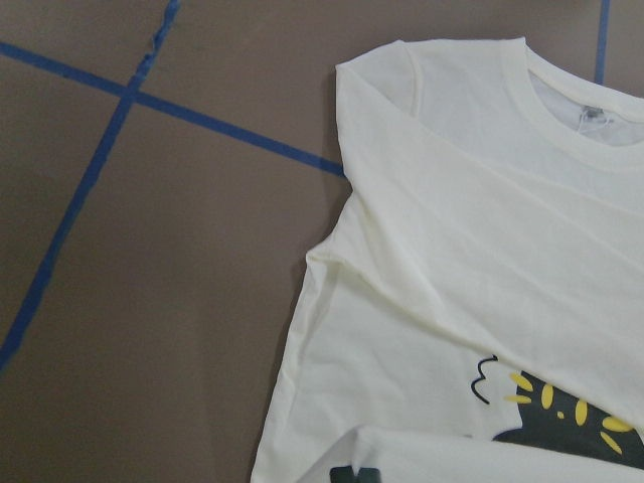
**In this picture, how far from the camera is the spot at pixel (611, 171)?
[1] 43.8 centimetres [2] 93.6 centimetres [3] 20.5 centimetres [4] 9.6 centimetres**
1

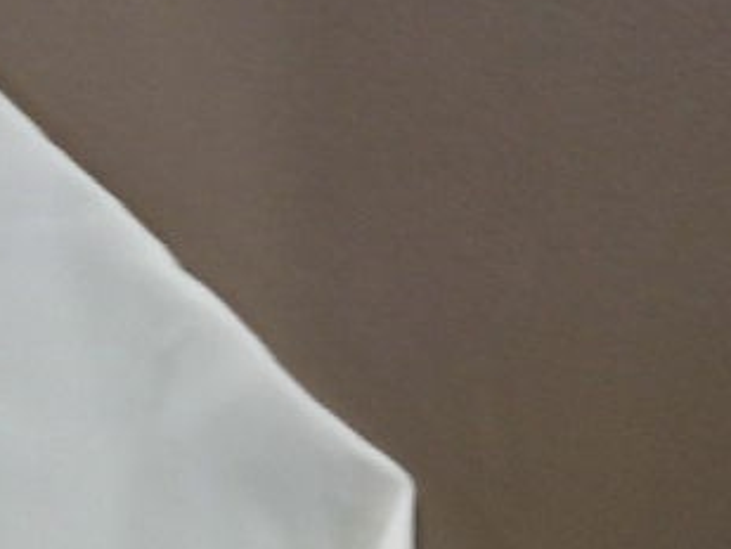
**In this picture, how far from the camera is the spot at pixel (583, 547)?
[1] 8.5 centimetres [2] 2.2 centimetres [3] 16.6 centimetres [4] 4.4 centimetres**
3

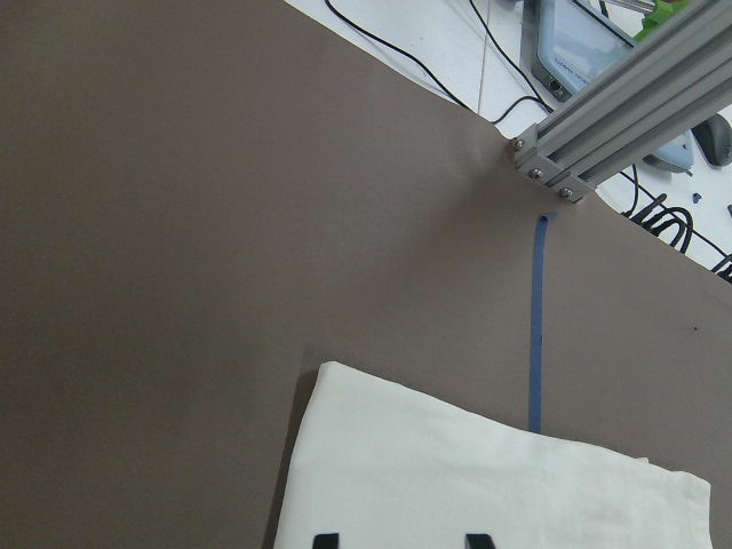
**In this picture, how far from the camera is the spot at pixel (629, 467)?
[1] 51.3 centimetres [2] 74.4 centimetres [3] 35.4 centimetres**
3

